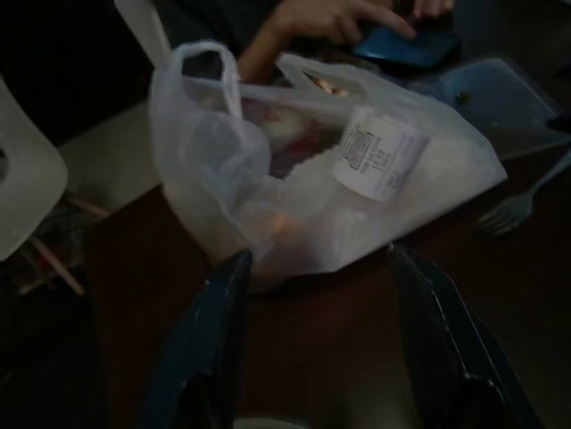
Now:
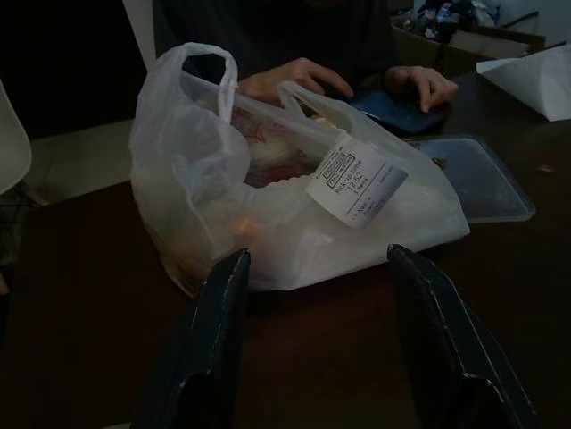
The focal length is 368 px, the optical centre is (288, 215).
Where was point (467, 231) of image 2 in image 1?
[505, 177]
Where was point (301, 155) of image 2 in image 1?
[317, 125]
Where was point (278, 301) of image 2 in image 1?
[326, 279]
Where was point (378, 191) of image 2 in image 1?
[403, 163]
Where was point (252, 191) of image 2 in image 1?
[280, 184]
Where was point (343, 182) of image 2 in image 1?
[366, 162]
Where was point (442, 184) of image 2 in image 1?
[469, 130]
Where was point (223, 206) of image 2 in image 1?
[255, 206]
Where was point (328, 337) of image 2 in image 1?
[379, 306]
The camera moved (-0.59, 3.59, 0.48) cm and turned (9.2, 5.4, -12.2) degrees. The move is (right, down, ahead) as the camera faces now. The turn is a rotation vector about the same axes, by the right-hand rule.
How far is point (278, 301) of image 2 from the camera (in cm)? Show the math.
Same point in image 1: (326, 279)
Lens distortion: small
Without the rotation = (326, 279) rotated by (-9.2, -5.4, 12.2) degrees = (271, 345)
Shift in y = 345 − 301 = 44 px
Pixels from centre = 345 − 215 = 130 px
Depth = (focal length × move down − pixels from centre × move ahead) / shift = (368 × 3.59 − 130 × 0.48) / 44 = (1321.12 − 62.4) / 44 = 1258.72 / 44 = 28.6 cm
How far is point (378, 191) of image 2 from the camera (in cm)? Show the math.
Same point in image 1: (403, 163)
Lens distortion: small
Without the rotation = (403, 163) rotated by (-9.2, -5.4, 12.2) degrees = (368, 244)
Shift in y = 244 − 191 = 53 px
Pixels from centre = 244 − 215 = 29 px
Depth = (focal length × move down − pixels from centre × move ahead) / shift = (368 × 3.59 − 29 × 0.48) / 53 = (1321.12 − 13.92) / 53 = 1307.2 / 53 = 24.7 cm
